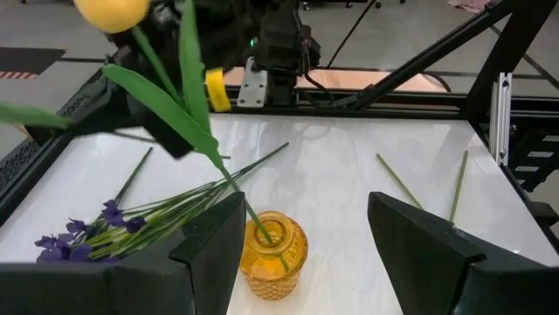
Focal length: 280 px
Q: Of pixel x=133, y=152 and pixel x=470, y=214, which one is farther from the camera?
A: pixel x=133, y=152
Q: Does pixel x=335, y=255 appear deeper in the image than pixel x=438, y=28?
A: No
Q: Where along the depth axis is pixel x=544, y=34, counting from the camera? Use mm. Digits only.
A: 2934
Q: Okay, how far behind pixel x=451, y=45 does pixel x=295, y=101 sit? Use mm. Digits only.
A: 106
